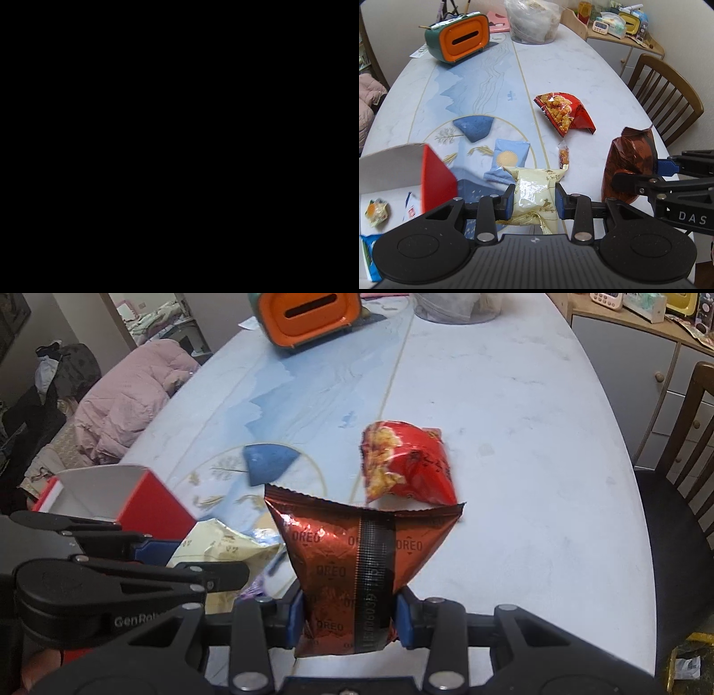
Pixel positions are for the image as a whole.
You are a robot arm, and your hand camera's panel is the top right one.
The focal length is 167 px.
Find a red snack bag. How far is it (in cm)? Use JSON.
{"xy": [565, 111], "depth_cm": 27.3}
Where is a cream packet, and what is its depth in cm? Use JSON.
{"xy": [534, 191], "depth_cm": 13.7}
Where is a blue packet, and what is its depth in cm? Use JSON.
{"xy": [507, 160], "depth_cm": 26.7}
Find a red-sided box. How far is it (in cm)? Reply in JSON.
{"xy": [436, 178], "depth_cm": 17.9}
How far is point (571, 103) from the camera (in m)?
0.278
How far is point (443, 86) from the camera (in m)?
0.391
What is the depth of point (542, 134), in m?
0.318
